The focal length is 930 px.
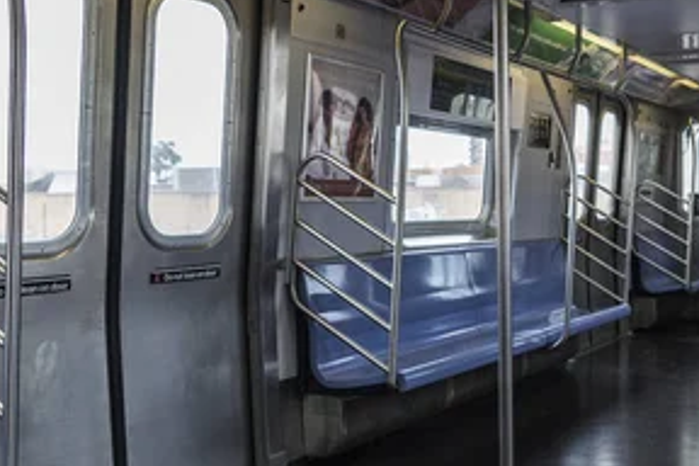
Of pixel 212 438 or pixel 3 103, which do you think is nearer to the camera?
pixel 3 103

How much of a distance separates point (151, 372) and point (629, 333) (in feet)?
19.7

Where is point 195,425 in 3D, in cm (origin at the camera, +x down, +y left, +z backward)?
(84, 65, -417)

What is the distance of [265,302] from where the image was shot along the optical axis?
442 centimetres

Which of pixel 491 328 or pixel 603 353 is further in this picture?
pixel 603 353

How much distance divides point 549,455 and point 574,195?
1.54 m

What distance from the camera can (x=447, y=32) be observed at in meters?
5.22

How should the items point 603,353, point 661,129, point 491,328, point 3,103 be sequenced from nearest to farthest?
point 3,103 → point 491,328 → point 603,353 → point 661,129

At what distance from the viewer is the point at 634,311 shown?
9155 millimetres

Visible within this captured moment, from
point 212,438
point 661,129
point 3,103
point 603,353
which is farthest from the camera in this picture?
point 661,129

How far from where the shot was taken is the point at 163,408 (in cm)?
404

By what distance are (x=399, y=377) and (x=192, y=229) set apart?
1.13 meters

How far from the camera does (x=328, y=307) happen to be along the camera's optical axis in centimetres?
472

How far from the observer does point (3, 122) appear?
3.47 m

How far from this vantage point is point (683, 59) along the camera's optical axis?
7.24 metres

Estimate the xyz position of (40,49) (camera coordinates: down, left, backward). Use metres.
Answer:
(-0.67, 1.11, -3.62)

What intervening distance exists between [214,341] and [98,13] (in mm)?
1469

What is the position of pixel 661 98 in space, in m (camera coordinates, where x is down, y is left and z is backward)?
(-1.37, -3.14, -9.05)

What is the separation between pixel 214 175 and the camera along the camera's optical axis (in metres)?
4.32

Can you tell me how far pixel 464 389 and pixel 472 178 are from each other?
4.75 feet

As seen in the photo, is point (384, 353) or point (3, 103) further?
point (384, 353)

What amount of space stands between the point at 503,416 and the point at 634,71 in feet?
18.5

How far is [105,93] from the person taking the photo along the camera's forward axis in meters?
3.80
